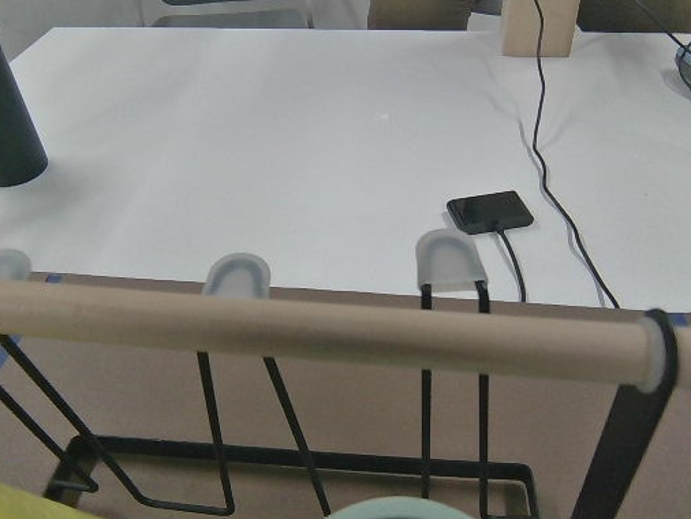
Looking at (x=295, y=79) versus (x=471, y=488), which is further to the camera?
(x=295, y=79)

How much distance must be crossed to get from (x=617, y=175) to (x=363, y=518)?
2.051 feet

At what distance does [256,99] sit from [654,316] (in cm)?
75.4

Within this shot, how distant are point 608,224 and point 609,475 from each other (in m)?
0.48

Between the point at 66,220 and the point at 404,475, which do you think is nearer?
the point at 404,475

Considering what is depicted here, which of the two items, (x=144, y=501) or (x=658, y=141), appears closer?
(x=144, y=501)

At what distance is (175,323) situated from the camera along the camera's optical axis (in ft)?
0.51

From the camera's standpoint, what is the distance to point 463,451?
318 mm

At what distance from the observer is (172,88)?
87.1 cm

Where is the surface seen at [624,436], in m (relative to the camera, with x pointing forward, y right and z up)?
(0.163, 0.072, -0.046)

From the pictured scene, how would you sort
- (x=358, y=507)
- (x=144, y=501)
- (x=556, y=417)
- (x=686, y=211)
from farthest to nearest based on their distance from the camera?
(x=686, y=211)
(x=556, y=417)
(x=144, y=501)
(x=358, y=507)

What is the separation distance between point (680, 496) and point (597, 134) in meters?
0.53

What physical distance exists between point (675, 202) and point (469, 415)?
425mm

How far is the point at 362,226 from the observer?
0.62 meters

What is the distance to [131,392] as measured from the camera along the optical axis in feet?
1.17

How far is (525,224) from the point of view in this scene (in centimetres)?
61.0

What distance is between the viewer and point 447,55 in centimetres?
91.4

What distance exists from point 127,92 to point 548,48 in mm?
586

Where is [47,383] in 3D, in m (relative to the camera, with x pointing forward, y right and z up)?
(0.209, -0.098, -0.041)

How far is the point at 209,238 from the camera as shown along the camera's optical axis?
2.033 ft

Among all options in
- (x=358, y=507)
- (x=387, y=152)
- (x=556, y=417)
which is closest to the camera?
(x=358, y=507)

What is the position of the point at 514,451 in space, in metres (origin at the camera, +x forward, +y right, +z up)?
(0.317, 0.085, -0.096)

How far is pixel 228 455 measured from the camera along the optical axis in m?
0.32
